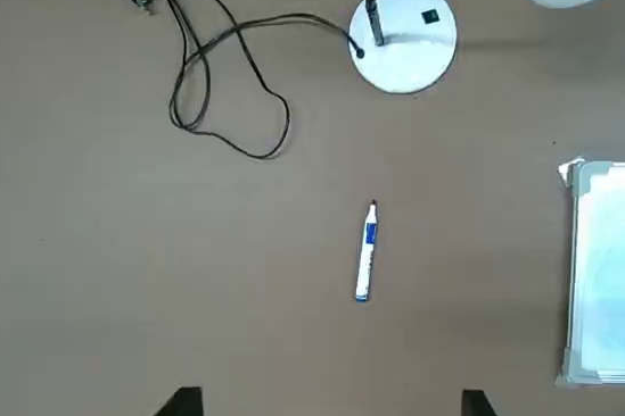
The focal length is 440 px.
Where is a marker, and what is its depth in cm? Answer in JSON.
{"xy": [370, 223], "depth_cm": 59.5}
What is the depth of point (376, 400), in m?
0.617
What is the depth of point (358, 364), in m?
0.615
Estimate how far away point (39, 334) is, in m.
0.629
